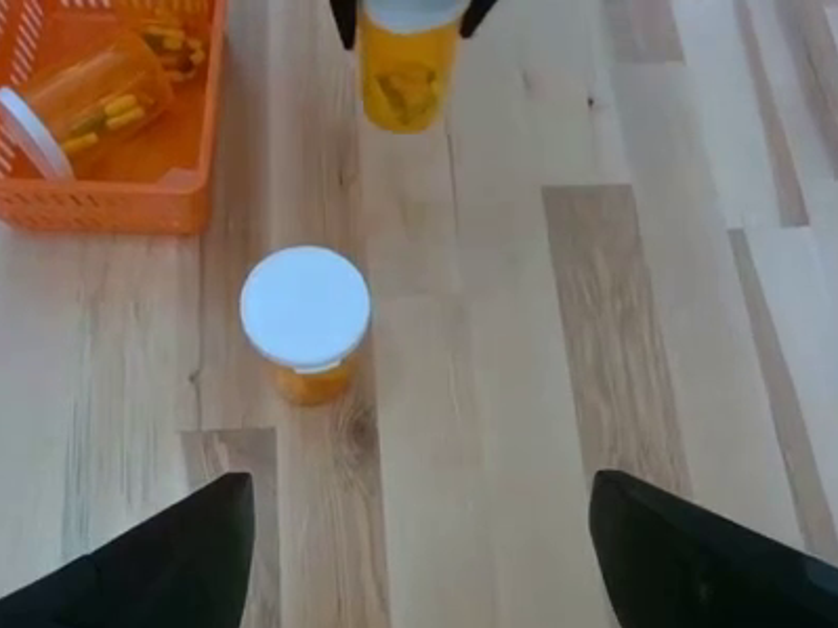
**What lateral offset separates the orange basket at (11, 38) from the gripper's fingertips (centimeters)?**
Probably 17.6 cm left.

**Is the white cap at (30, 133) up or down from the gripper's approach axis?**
Move the gripper up.

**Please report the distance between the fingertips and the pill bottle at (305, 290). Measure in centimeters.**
14.4 cm away.

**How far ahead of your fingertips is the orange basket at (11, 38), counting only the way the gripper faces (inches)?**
9.8 in from the fingertips.

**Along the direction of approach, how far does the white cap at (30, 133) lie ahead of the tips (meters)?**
Still 0.210 m.

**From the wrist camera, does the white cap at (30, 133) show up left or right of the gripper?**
Left, I think.

